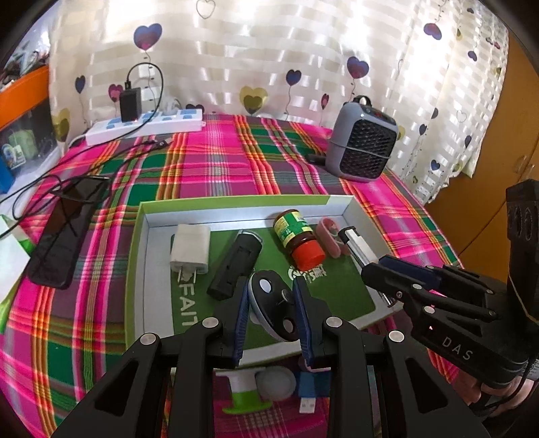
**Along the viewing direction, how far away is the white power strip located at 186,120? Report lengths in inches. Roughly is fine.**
13 in.

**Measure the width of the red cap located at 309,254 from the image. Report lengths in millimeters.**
Around 26 mm, I'd say.

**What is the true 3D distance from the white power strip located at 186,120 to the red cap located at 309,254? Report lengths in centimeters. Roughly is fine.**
Straight line: 33 cm.

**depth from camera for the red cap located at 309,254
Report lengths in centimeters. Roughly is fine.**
Close to 18 cm.

